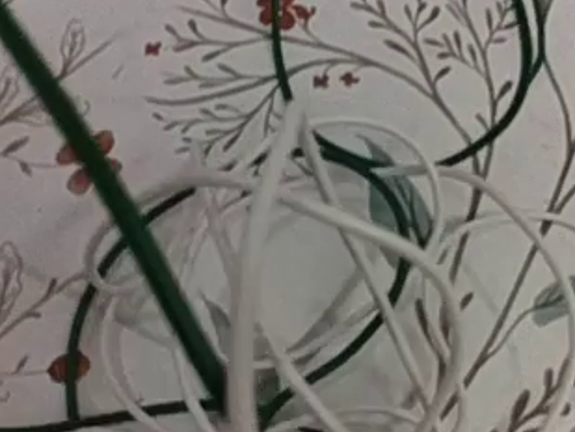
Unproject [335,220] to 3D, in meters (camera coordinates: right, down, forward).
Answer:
(0.009, 0.001, 0.121)

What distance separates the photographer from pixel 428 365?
0.119m

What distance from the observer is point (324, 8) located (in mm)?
149

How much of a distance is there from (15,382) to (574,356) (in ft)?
0.370

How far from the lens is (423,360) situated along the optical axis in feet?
0.391

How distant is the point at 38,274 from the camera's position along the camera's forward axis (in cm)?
11.9

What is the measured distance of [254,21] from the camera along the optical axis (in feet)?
0.478

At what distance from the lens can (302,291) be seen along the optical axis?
0.123m

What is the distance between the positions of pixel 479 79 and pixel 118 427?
0.366 ft

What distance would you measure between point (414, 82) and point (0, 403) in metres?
0.112

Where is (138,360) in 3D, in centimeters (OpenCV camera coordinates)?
(-2.8, 2.6, 11.5)

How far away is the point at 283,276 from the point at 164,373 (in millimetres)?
30

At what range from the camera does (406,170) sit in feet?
0.442

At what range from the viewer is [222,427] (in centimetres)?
11.2

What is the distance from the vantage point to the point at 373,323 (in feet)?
0.398

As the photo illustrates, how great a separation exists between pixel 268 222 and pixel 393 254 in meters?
0.026

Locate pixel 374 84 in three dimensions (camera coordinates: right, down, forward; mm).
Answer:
(20, -30, 142)

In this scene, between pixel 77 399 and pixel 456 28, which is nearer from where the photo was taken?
pixel 77 399
